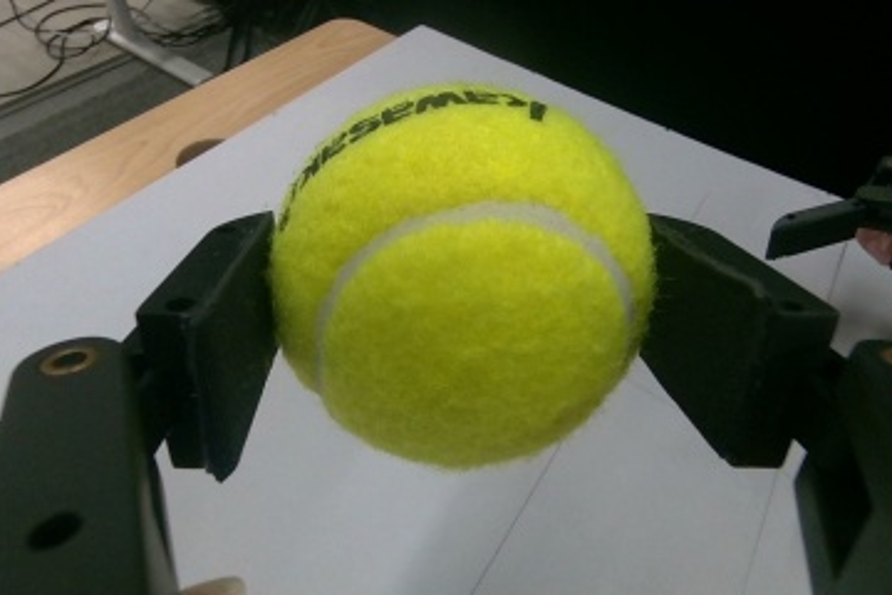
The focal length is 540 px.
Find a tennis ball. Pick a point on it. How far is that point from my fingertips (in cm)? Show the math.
Where the fingertips would meet: at (444, 274), depth ≈ 10.8 cm
Tennis ball: at (462, 266), depth ≈ 6.1 cm
Forward = object depth - fingertip depth = 6.1 - 10.8 = -4.7 cm
Right of the fingertips ≈ 0.0 cm
Down from the fingertips ≈ 0.1 cm
Straight-line distance = √(forward² + right² + down²) = √((-4.7)² + 0.0² + 0.1²) = 4.7 cm
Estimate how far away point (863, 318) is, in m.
0.328
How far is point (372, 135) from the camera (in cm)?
6.8
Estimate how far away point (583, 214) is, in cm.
6.7
